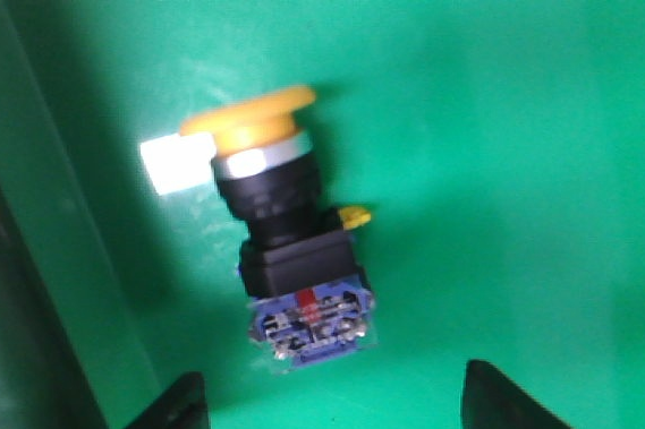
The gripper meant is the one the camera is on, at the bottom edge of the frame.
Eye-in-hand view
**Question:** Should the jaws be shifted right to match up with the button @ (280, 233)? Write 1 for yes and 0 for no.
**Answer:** 0

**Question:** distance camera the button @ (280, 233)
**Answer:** About 15.0 cm.

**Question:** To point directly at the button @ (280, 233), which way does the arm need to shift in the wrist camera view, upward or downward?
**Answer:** Up.

